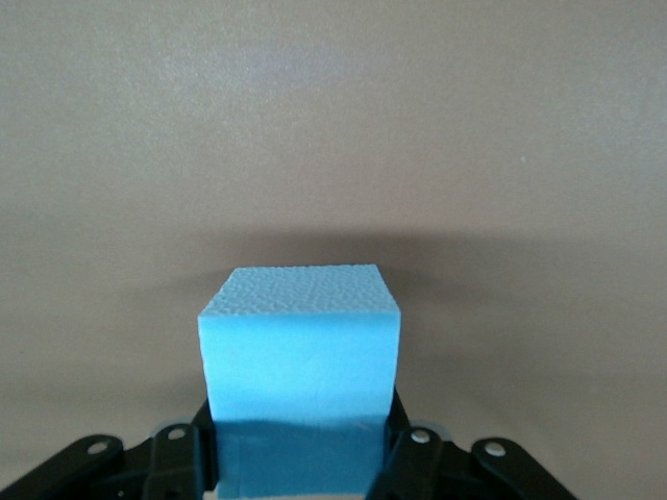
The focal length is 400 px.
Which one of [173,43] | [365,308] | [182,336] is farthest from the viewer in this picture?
[182,336]

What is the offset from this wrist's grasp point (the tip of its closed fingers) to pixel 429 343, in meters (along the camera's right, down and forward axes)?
(0.053, -0.018, 0.018)

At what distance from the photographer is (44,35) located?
151mm

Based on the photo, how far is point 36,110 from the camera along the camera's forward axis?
6.12 inches

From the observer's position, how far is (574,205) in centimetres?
17.4

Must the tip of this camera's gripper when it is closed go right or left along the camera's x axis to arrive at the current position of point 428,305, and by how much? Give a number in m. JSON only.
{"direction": "right", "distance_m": 0.052}

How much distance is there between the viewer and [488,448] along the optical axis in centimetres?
10.6

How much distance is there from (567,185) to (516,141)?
3.0cm

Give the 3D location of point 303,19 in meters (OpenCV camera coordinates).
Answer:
(-0.012, -0.090, 0.154)

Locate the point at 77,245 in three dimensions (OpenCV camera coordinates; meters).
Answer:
(-0.107, -0.003, 0.166)

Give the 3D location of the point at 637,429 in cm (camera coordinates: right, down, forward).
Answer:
(14.9, 8.8, 19.7)

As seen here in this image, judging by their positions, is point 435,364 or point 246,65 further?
point 435,364

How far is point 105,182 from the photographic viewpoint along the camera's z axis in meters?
0.16

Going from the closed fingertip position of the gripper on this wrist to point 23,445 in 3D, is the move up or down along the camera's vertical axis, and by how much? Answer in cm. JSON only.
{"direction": "down", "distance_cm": 2.8}

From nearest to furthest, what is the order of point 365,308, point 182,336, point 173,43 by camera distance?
point 365,308 → point 173,43 → point 182,336

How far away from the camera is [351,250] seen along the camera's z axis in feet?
0.57

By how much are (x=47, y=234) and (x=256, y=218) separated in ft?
0.28

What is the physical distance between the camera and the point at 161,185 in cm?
16.3

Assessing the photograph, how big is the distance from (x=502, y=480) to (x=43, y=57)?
20.6 centimetres

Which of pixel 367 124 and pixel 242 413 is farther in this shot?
pixel 367 124

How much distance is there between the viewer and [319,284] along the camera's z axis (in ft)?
0.47

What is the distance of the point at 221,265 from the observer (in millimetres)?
171

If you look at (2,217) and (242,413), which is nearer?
(242,413)

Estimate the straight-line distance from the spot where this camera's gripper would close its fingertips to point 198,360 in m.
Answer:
0.05

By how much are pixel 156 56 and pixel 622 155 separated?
0.20m

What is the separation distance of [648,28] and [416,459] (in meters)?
0.19

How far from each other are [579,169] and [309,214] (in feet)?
0.39
